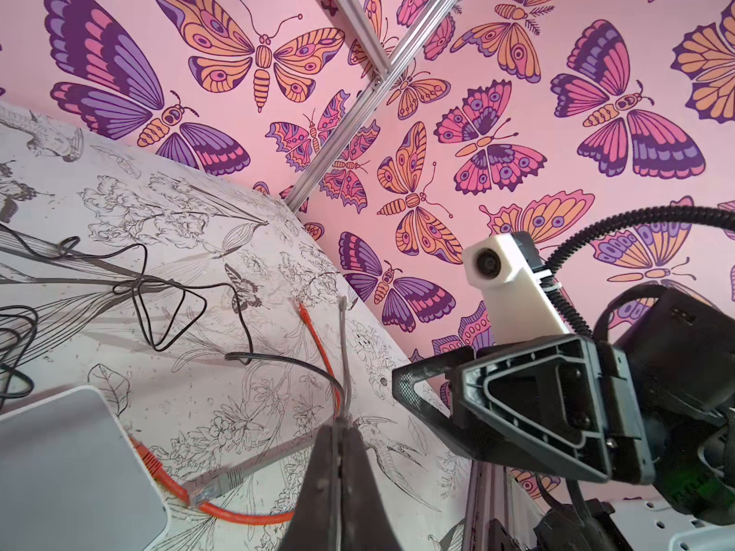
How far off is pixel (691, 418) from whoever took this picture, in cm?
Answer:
21.3 cm
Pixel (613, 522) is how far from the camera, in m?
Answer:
0.357 m
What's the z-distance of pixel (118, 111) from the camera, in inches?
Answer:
16.9 in
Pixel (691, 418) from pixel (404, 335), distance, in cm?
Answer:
56.6 cm
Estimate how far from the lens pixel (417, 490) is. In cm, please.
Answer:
41.6 cm
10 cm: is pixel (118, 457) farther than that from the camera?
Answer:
yes
